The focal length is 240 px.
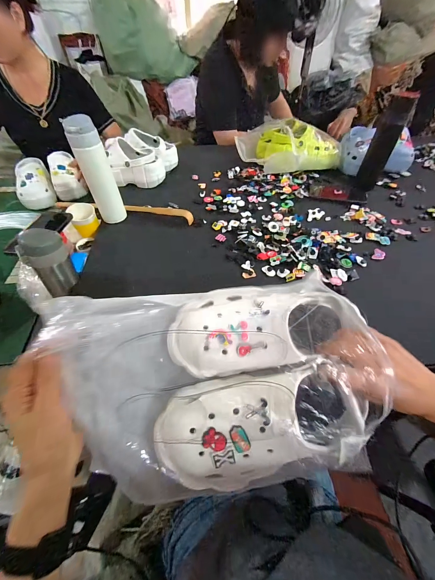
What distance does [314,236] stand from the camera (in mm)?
583

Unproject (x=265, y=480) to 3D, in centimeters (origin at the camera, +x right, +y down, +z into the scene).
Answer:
(8.9, 35.2, 43.9)

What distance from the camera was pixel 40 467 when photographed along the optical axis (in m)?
0.220

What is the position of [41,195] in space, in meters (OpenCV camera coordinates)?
(-0.611, -0.326, 0.826)

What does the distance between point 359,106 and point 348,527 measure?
5.392ft

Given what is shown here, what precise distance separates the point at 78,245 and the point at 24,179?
440 millimetres

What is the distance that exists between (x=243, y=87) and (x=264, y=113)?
0.783ft

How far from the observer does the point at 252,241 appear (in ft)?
1.889

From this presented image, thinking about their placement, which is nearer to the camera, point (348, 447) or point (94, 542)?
point (348, 447)

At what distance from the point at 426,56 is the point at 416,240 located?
1071mm

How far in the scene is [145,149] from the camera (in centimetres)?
75.0

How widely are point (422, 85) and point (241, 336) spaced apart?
5.188 feet

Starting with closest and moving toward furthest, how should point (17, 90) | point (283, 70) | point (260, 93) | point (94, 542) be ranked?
point (94, 542), point (17, 90), point (260, 93), point (283, 70)

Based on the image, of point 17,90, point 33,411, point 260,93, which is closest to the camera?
point 33,411

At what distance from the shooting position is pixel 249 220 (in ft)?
2.116

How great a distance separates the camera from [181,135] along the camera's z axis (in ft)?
4.509

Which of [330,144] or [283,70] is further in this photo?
[283,70]

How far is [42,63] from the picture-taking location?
0.869 m

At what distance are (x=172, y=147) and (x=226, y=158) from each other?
0.197m

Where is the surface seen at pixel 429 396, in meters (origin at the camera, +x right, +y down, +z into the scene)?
(0.229, 0.115, 0.257)

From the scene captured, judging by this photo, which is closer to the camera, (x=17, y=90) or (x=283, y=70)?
(x=17, y=90)

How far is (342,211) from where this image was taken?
0.672 m

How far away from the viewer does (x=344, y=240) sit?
1.918ft
